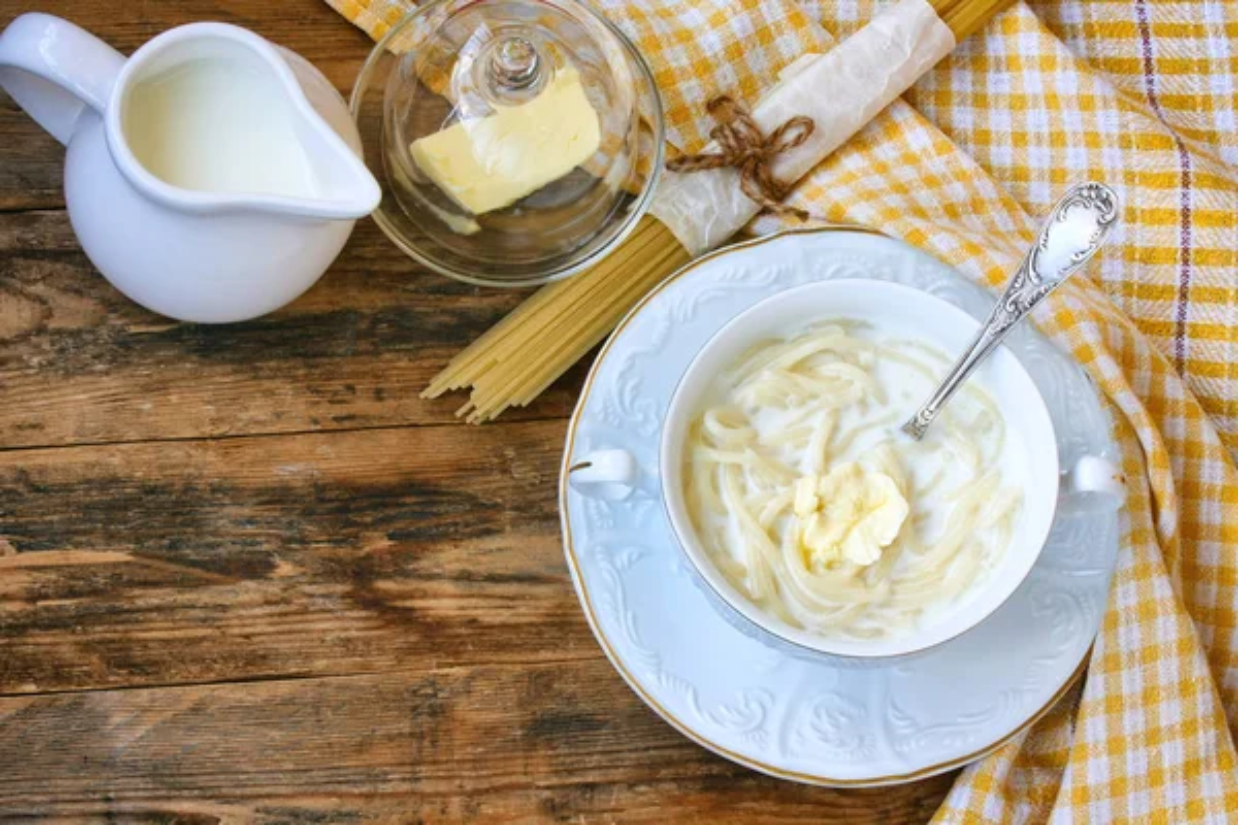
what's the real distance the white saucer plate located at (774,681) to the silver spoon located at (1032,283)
About 5.9 in
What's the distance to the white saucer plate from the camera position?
About 28.9 in
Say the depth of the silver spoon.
About 27.0 in
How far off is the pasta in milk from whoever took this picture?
About 27.9 in
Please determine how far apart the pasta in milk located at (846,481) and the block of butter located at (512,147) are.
About 6.1 in
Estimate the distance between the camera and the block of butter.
About 29.6 in
